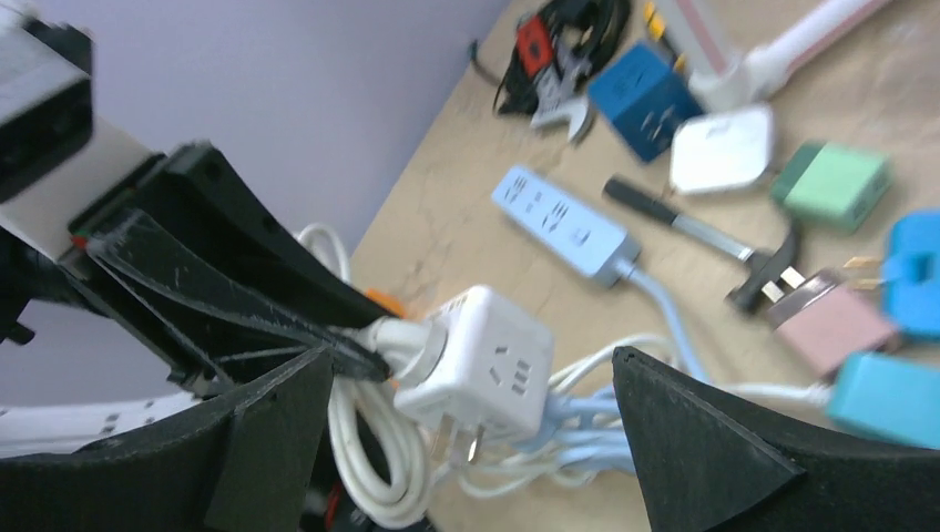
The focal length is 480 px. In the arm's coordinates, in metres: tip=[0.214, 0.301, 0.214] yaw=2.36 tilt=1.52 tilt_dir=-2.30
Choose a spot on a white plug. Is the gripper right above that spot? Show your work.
White plug: pixel (481, 394)
Spot straight below the gripper: (723, 487)
Offset right in the image ≈ -0.040 m
Offset up in the image ≈ 0.017 m
Image right, in the arm's axes = (cos(yaw), sin(yaw)) = (cos(2.36), sin(2.36)) = (-0.710, 0.704)
Image up, in the arm's axes = (-sin(yaw), cos(yaw)) = (-0.704, -0.710)
Move = offset right × image right + offset up × image up = -0.040 × (-0.710, 0.704) + 0.017 × (-0.704, -0.710) = (0.016, -0.040) m
New position = tip + move = (0.214, 0.301) + (0.016, -0.040) = (0.230, 0.261) m
Length of the move = √(0.016² + (-0.040)²) = 0.043 m
Lined up (within 0.02 m)? 0.043 ≥ 0.02, so no
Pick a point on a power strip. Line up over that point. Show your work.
Power strip: pixel (585, 238)
Spot straight below the gripper: (723, 487)
Offset right in the image ≈ -0.032 m
Offset up in the image ≈ 0.180 m
Image right, in the arm's axes = (cos(yaw), sin(yaw)) = (cos(2.36), sin(2.36)) = (-0.710, 0.704)
Image up, in the arm's axes = (-sin(yaw), cos(yaw)) = (-0.704, -0.710)
Move = offset right × image right + offset up × image up = -0.032 × (-0.710, 0.704) + 0.180 × (-0.704, -0.710) = (-0.104, -0.150) m
New position = tip + move = (0.214, 0.301) + (-0.104, -0.150) = (0.110, 0.151) m
Length of the move = √((-0.104)² + (-0.150)²) = 0.183 m
Lined up before moving (within 0.02 m)? 0.183 ≥ 0.02, so no
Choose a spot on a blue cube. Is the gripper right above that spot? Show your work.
Blue cube: pixel (641, 96)
Spot straight below the gripper: (723, 487)
Offset right in the image ≈ 0.050 m (as if seen from straight overhead; perspective puts the point's pixel left of the landing spot)
Offset up in the image ≈ 0.247 m
Image right, in the arm's axes = (cos(yaw), sin(yaw)) = (cos(2.36), sin(2.36)) = (-0.710, 0.704)
Image up, in the arm's axes = (-sin(yaw), cos(yaw)) = (-0.704, -0.710)
Move = offset right × image right + offset up × image up = 0.050 × (-0.710, 0.704) + 0.247 × (-0.704, -0.710) = (-0.209, -0.140) m
New position = tip + move = (0.214, 0.301) + (-0.209, -0.140) = (0.005, 0.161) m
Length of the move = √((-0.209)² + (-0.140)²) = 0.252 m
Lined up (within 0.02 m)? 0.252 ≥ 0.02, so no
